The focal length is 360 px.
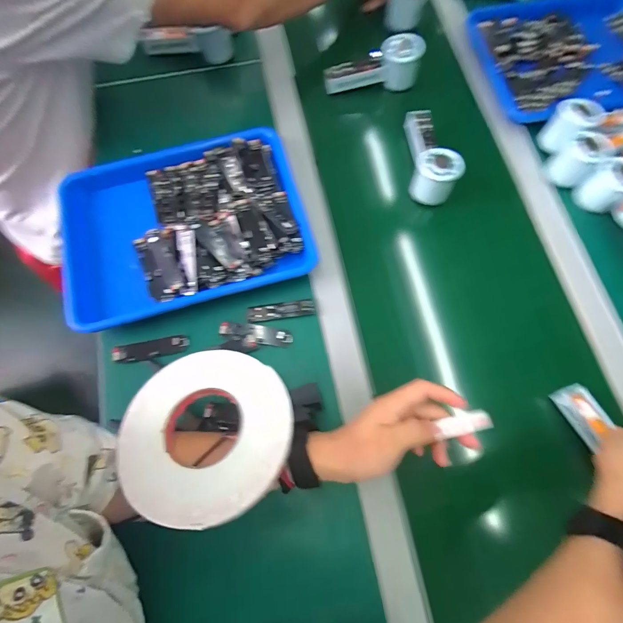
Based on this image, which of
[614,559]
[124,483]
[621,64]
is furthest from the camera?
[621,64]

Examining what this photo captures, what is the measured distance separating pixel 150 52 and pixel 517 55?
0.620m

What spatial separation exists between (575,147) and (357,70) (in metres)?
0.350

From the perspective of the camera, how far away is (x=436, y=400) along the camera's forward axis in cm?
35.0

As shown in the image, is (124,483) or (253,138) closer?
(124,483)

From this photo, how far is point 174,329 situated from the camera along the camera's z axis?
1.588 feet

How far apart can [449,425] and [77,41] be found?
61.1 cm

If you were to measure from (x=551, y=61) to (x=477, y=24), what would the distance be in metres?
0.141

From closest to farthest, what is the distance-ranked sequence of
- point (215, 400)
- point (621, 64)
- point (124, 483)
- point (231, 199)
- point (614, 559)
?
1. point (614, 559)
2. point (124, 483)
3. point (215, 400)
4. point (231, 199)
5. point (621, 64)

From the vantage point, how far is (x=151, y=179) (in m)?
0.536

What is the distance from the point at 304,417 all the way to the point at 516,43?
70.8cm

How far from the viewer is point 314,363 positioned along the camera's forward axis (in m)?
0.480

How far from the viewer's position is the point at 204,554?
447 mm

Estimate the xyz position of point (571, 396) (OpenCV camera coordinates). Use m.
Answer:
(0.321, 0.104, 0.440)

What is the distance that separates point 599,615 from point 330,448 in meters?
0.215

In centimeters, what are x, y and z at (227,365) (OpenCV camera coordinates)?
(-9.2, 6.0, 39.2)

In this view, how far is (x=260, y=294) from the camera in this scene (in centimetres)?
49.6

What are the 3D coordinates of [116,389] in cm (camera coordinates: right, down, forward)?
(-25.2, 10.1, 46.0)

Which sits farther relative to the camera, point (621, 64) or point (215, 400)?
point (621, 64)

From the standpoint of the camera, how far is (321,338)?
19.08 inches

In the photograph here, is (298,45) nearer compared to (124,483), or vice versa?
(124,483)

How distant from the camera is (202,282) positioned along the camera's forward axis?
0.472 metres

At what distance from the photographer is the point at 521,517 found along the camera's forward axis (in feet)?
1.652
